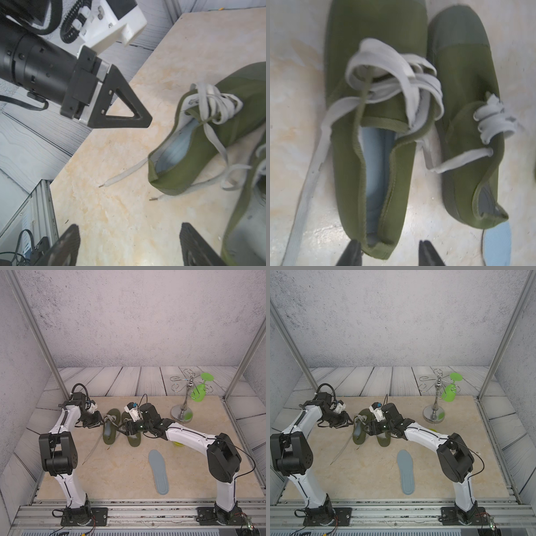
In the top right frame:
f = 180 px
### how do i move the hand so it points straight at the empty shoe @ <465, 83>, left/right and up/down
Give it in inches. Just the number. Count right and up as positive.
(3.6, 1.9)

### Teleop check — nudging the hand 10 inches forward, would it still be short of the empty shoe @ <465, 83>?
No.

